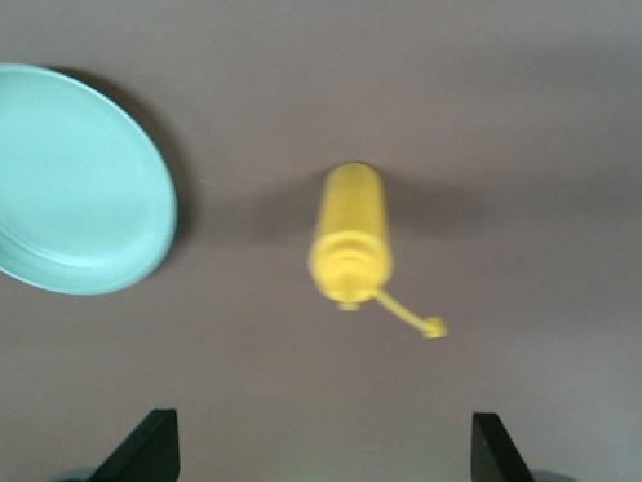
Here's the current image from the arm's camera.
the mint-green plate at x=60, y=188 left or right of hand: left
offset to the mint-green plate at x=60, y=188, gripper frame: 25 centimeters to the left; 7 centimeters up; 27 centimeters forward
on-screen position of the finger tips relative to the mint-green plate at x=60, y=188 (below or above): below
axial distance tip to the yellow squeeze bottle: 14 centimeters
